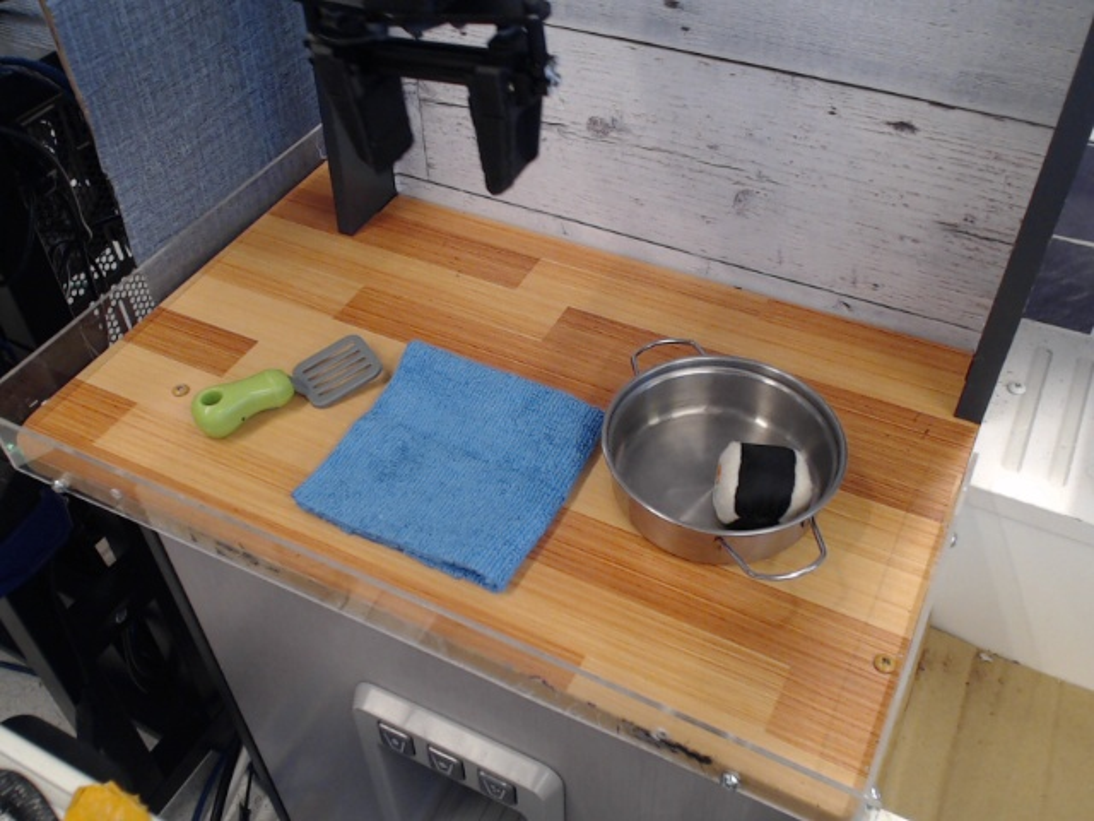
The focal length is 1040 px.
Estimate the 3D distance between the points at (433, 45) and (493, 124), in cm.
4.0
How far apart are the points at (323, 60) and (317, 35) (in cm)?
1.6
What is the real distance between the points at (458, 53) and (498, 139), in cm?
3.3
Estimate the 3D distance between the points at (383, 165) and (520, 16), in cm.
9.6
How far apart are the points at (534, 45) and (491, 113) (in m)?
0.027
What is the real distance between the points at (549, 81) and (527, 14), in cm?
2.4
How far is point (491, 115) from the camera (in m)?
0.353
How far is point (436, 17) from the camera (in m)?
0.341
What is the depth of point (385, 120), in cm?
39.7
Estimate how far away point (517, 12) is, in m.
0.333
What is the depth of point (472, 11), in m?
0.339
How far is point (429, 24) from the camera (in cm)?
34.3
